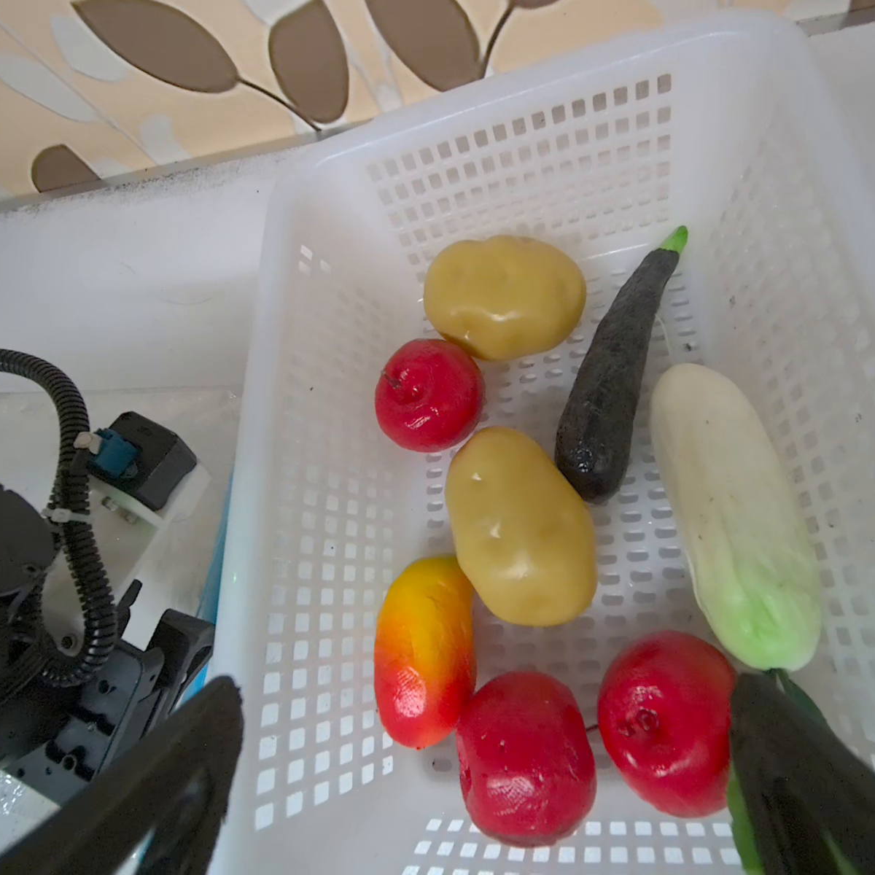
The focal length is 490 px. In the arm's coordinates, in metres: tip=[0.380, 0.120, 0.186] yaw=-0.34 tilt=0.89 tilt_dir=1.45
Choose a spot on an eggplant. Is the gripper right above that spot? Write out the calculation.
Eggplant: at (593, 426)
Spot straight below the gripper: (568, 666)
Gap right in the picture ≈ 0.024 m
Gap up in the picture ≈ 0.103 m
Picture right, in the arm's axes = (cos(yaw), sin(yaw)) = (cos(-0.34), sin(-0.34)) = (0.943, -0.333)
Picture up, in the arm's axes = (-sin(yaw), cos(yaw)) = (0.333, 0.943)
Move = gap right × picture right + gap up × picture up = 0.024 × (0.943, -0.333) + 0.103 × (0.333, 0.943) = (0.057, 0.089) m
Goal = tip + move = (0.380, 0.120) + (0.057, 0.089) = (0.437, 0.209) m
Distance to move = √(0.057² + 0.089²) = 0.106 m
Lined up (within 0.02 m)? 0.106 ≥ 0.02, so no
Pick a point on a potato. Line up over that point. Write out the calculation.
Potato: at (505, 286)
Spot straight below the gripper: (568, 666)
Gap right in the picture ≈ -0.015 m
Gap up in the picture ≈ 0.178 m
Picture right, in the arm's axes = (cos(yaw), sin(yaw)) = (cos(-0.34), sin(-0.34)) = (0.943, -0.333)
Picture up, in the arm's axes = (-sin(yaw), cos(yaw)) = (0.333, 0.943)
Move = gap right × picture right + gap up × picture up = -0.015 × (0.943, -0.333) + 0.178 × (0.333, 0.943) = (0.045, 0.173) m
Goal = tip + move = (0.380, 0.120) + (0.045, 0.173) = (0.425, 0.293) m
Distance to move = √(0.045² + 0.173²) = 0.179 m
Lined up already (within 0.02 m)? 0.179 ≥ 0.02, so no
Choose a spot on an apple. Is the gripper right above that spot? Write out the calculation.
Apple: at (428, 399)
Spot straight below the gripper: (568, 666)
Gap right in the picture ≈ -0.059 m
Gap up in the picture ≈ 0.121 m
Picture right, in the arm's axes = (cos(yaw), sin(yaw)) = (cos(-0.34), sin(-0.34)) = (0.943, -0.333)
Picture up, in the arm's axes = (-sin(yaw), cos(yaw)) = (0.333, 0.943)
Move = gap right × picture right + gap up × picture up = -0.059 × (0.943, -0.333) + 0.121 × (0.333, 0.943) = (-0.015, 0.134) m
Goal = tip + move = (0.380, 0.120) + (-0.015, 0.134) = (0.365, 0.254) m
Distance to move = √((-0.015)² + 0.134²) = 0.135 m
Lined up (within 0.02 m)? 0.135 ≥ 0.02, so no
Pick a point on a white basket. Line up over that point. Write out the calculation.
White basket: at (666, 129)
Spot straight below the gripper: (568, 666)
Gap right in the picture ≈ 0.074 m
Gap up in the picture ≈ 0.240 m
Picture right, in the arm's axes = (cos(yaw), sin(yaw)) = (cos(-0.34), sin(-0.34)) = (0.943, -0.333)
Picture up, in the arm's axes = (-sin(yaw), cos(yaw)) = (0.333, 0.943)
Move = gap right × picture right + gap up × picture up = 0.074 × (0.943, -0.333) + 0.240 × (0.333, 0.943) = (0.150, 0.202) m
Goal = tip + move = (0.380, 0.120) + (0.150, 0.202) = (0.530, 0.322) m
Distance to move = √(0.150² + 0.202²) = 0.252 m
Lined up already (within 0.02 m)? 0.252 ≥ 0.02, so no
